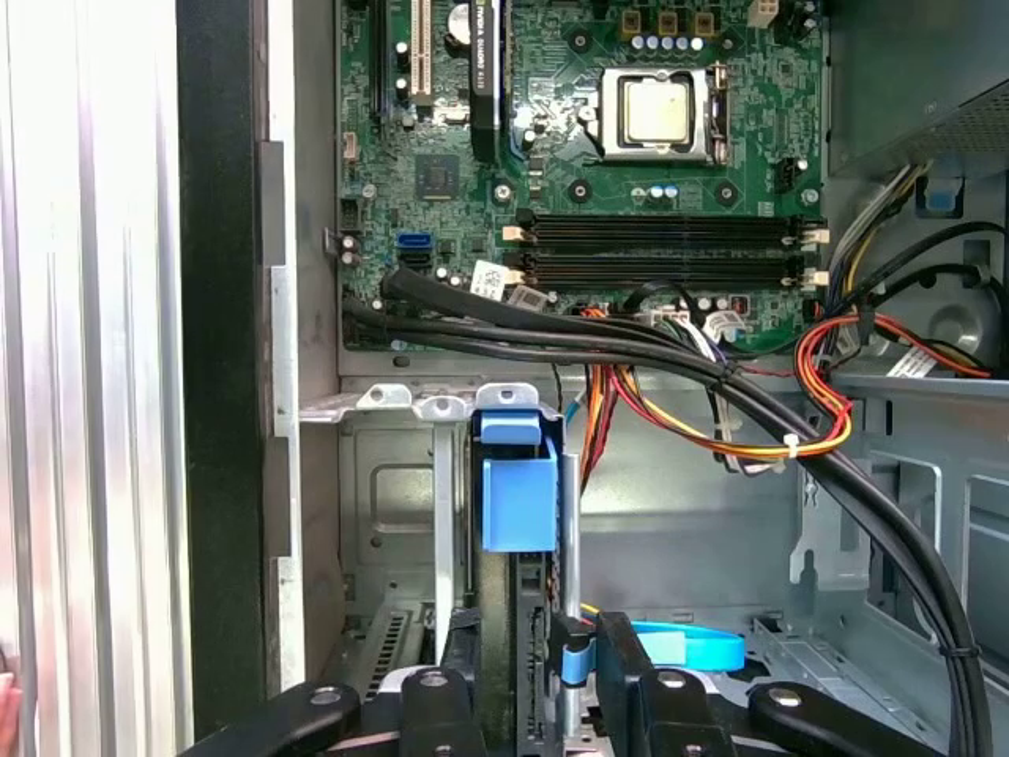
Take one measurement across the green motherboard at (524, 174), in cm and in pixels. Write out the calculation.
Real size ≈ 24.5 cm
Endpoints: (339, 174), (819, 174)
Size in the image = 819 - 339 = 480 px
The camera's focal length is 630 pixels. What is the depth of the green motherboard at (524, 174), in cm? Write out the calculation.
Depth = focal length * real size / size in the image = 630 * 24.5 / 480 = 32.2 cm
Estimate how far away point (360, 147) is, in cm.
30.8
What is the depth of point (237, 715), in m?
0.16
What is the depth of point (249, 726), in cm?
9.4
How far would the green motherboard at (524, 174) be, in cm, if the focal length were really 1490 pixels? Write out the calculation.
Depth = focal length * real size / size in the image = 1490 * 24.5 / 480 = 76.1 cm
